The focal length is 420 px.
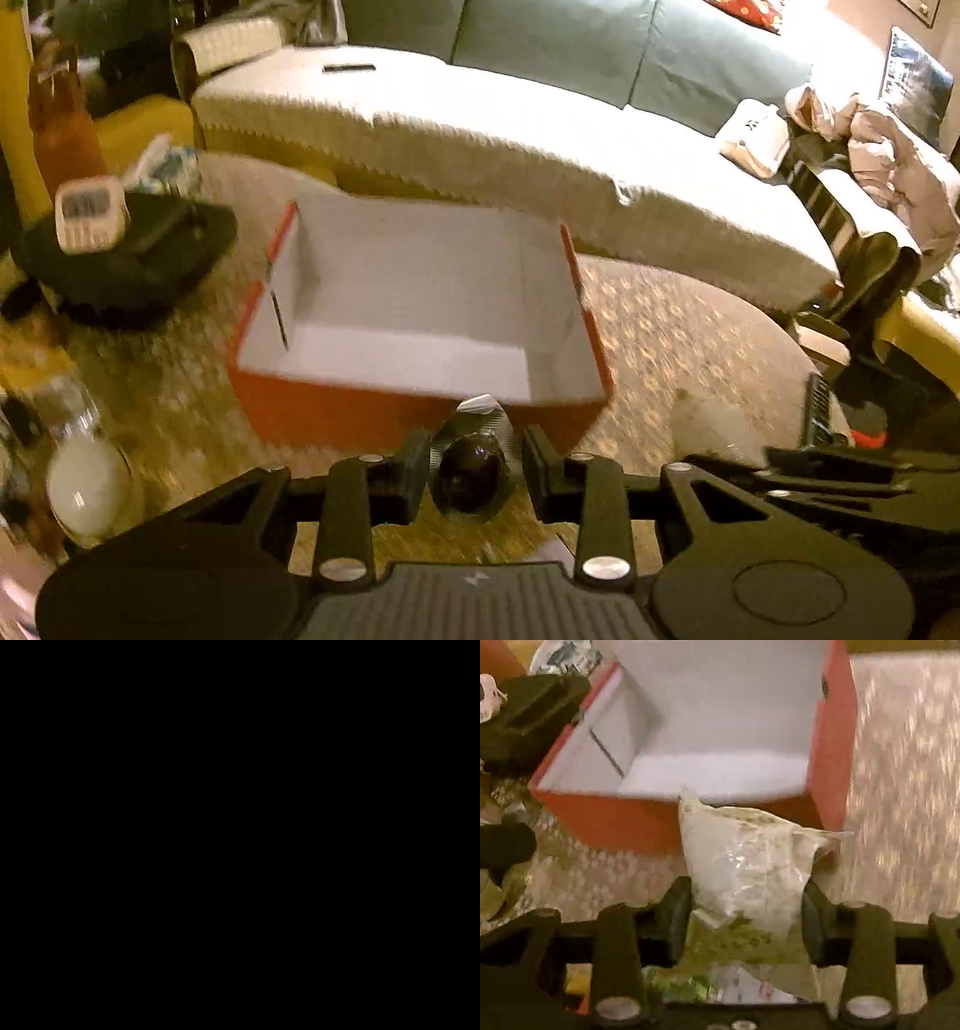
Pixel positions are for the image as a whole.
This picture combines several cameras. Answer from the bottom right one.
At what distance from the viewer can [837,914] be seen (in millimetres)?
101

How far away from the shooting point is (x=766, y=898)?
0.416 feet

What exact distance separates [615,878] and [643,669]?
0.256 metres

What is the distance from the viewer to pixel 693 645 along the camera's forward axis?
442 mm

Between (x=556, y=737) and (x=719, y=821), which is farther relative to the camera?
(x=556, y=737)

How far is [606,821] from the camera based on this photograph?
386 mm

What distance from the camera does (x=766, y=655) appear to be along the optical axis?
1.386 feet

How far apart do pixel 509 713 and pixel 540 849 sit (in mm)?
193

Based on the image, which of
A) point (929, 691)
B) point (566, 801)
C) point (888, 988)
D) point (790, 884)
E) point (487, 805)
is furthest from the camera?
point (487, 805)

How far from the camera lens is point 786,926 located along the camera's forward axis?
0.405ft

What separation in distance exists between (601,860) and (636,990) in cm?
41.3

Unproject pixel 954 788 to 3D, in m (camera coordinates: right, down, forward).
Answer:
(0.211, -0.038, 0.342)

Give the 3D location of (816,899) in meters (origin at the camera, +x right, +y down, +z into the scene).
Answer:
(0.026, 0.018, 0.114)

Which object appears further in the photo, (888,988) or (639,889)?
(639,889)

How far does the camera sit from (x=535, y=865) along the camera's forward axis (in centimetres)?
49.9

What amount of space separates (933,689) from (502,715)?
55.7cm

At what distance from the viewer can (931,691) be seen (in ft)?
1.362

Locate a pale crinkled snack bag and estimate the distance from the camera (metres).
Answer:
(749,861), 0.134 metres
